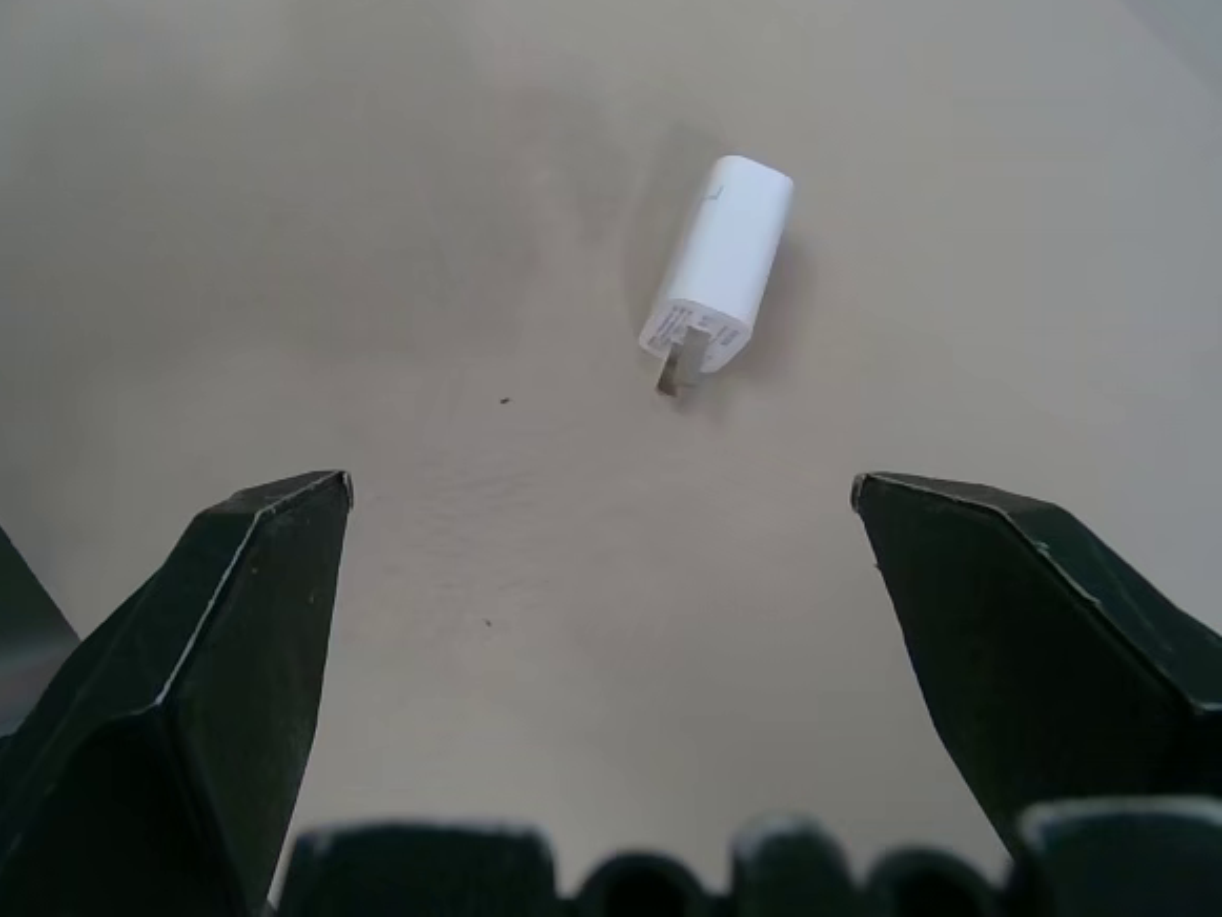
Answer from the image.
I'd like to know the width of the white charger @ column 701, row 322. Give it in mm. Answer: 26 millimetres
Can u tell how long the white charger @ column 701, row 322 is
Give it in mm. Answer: 69 millimetres
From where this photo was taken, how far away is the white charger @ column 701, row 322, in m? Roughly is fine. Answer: 0.22 metres
